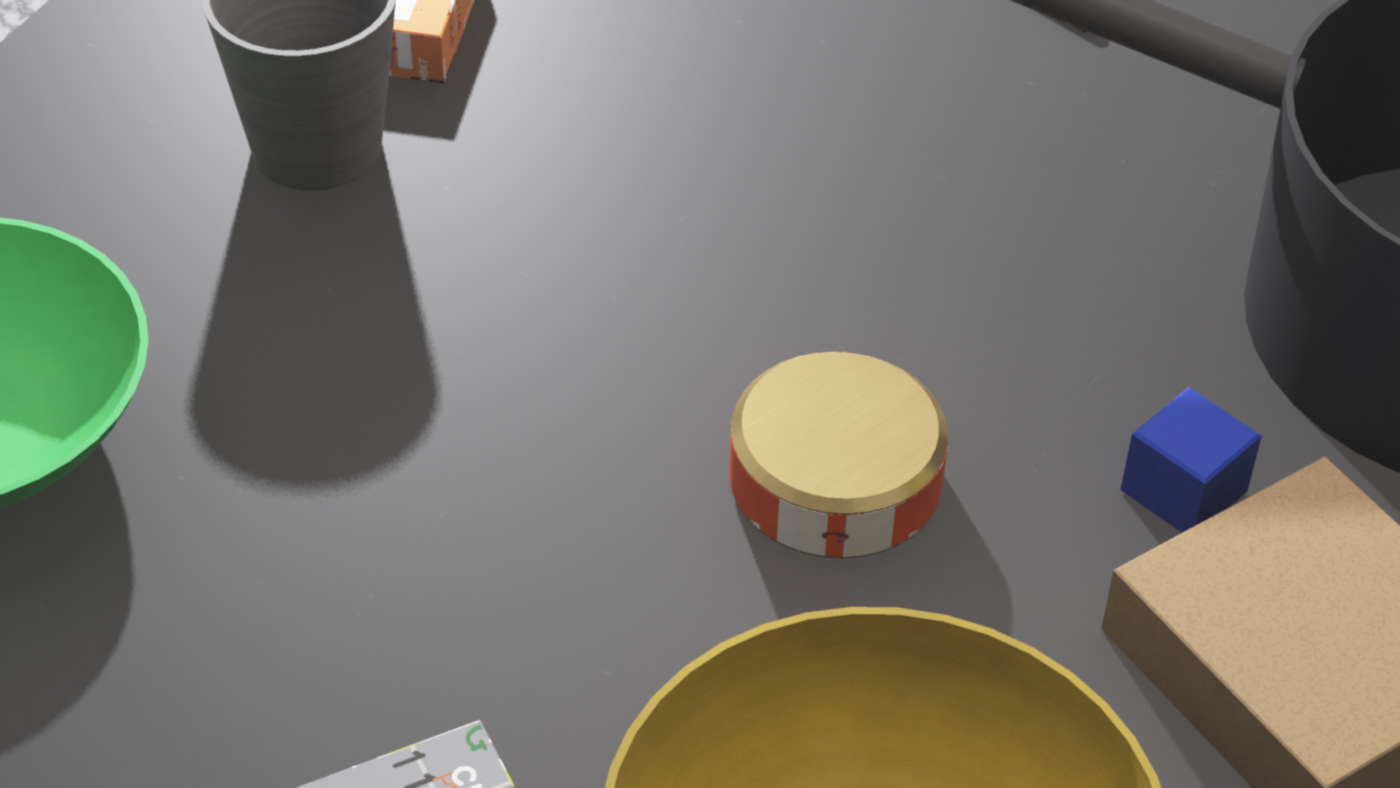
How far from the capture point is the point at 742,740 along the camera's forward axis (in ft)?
3.14

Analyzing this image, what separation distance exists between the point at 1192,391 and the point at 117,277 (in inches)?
17.02

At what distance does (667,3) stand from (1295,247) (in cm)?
35.2

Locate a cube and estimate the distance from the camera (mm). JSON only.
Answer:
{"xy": [1190, 461], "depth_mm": 1045}

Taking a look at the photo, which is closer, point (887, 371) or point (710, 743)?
point (710, 743)

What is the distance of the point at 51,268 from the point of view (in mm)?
1111

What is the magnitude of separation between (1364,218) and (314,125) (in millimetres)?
439

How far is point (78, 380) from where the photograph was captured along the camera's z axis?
3.605ft

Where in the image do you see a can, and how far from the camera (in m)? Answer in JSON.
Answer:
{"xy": [837, 454], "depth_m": 1.045}

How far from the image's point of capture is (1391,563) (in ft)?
3.32

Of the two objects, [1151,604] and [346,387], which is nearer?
[1151,604]

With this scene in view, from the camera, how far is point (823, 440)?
105.0cm

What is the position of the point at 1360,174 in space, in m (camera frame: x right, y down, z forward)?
(0.294, -0.098, 1.205)

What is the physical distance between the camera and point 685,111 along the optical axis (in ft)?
4.04

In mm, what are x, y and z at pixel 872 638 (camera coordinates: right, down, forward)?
(61, 86, 957)

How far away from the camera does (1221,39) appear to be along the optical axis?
1088 mm

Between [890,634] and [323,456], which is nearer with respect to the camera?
[890,634]

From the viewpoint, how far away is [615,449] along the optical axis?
1091 mm

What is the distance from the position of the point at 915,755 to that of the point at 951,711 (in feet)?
0.07
